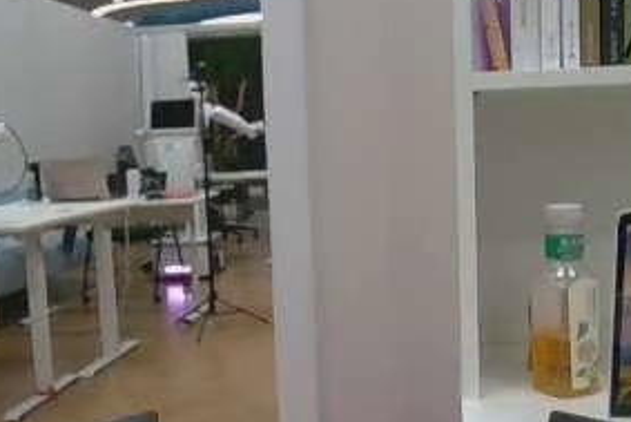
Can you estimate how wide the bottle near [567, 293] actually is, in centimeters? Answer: 6.6
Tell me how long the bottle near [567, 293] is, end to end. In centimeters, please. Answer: 20.1
